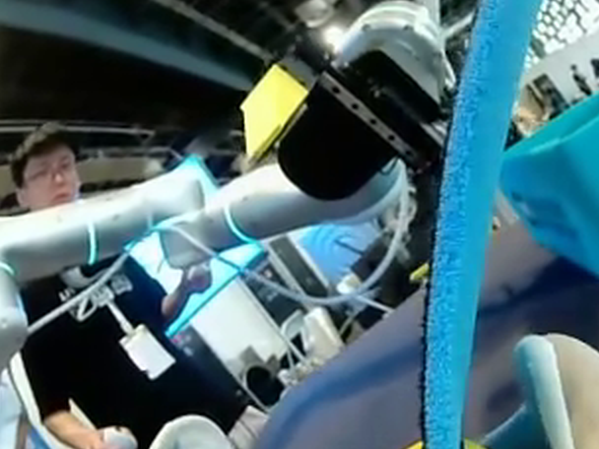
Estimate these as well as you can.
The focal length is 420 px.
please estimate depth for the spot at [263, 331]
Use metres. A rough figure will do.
4.04 metres
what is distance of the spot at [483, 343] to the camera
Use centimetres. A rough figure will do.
39 centimetres
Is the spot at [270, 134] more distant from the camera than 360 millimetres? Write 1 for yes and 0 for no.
0
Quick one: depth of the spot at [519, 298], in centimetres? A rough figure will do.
42 centimetres
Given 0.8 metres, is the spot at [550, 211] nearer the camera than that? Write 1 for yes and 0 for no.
1
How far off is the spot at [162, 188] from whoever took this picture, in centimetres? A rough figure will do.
72 centimetres
